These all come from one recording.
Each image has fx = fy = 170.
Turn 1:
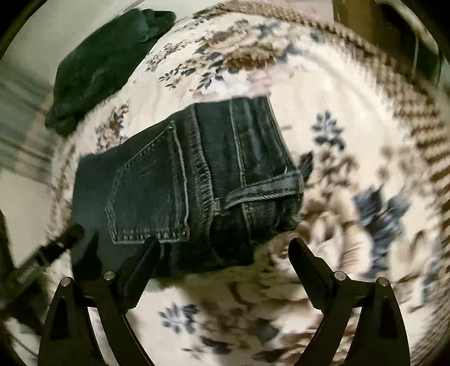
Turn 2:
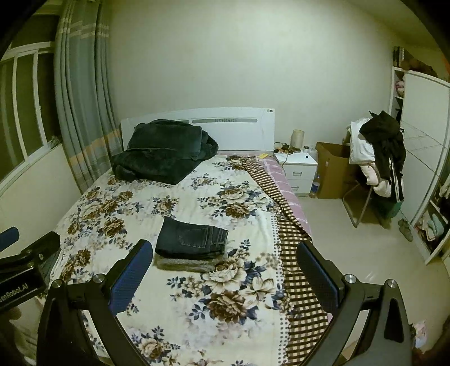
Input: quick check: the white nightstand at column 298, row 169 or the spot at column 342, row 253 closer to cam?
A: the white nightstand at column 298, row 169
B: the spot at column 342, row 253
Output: B
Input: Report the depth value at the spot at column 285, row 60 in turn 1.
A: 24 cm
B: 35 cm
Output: A
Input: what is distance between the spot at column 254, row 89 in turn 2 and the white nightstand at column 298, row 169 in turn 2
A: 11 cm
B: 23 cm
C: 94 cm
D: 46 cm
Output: C
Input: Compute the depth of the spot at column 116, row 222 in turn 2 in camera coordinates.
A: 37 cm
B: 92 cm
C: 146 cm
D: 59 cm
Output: B
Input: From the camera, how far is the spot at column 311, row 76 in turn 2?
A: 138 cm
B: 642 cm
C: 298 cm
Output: A
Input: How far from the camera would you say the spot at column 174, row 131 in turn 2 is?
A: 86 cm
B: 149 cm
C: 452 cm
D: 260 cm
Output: B
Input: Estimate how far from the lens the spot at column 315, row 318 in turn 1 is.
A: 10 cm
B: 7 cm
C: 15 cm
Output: C
